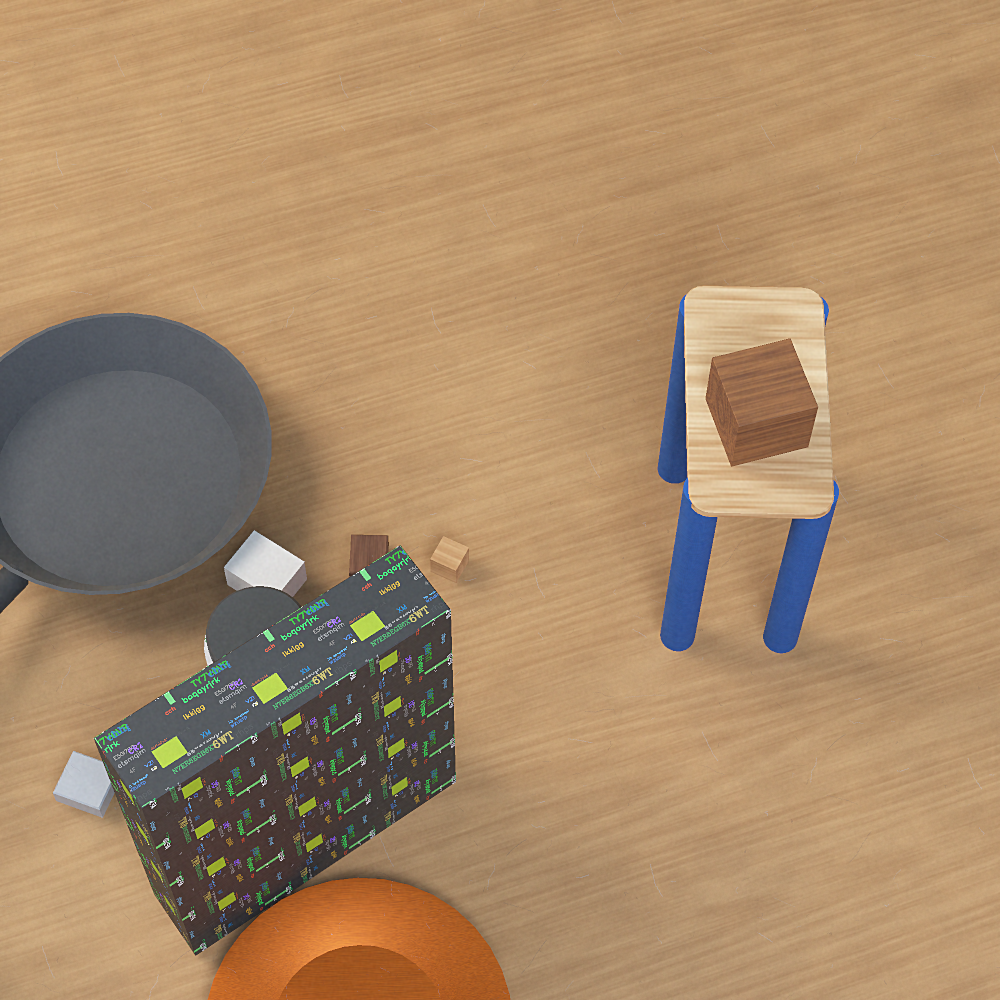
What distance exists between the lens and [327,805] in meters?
1.55

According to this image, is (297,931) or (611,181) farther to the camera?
(611,181)

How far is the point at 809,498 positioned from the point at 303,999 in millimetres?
482

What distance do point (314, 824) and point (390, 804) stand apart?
0.08 metres

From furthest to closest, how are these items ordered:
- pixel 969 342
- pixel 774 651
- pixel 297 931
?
pixel 969 342, pixel 774 651, pixel 297 931

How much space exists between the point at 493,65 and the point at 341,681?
749mm

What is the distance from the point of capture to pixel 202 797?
55.23 inches

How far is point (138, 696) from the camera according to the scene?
1.70m

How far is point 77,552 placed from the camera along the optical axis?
1753 millimetres

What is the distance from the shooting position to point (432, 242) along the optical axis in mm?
1889

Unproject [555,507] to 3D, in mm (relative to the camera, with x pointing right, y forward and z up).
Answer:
(42, 1777, -6)

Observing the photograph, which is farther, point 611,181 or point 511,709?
point 611,181

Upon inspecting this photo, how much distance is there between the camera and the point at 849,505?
178.0 centimetres

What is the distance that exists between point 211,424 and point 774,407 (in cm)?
50.4

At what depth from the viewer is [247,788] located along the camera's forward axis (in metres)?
1.44

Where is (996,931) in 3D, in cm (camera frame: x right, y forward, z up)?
(34.3, 162.4, -29.8)

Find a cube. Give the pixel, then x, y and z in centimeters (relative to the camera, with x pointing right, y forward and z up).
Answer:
(761,402), at (16.6, 149.4, 6.2)

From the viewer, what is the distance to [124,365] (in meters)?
1.82
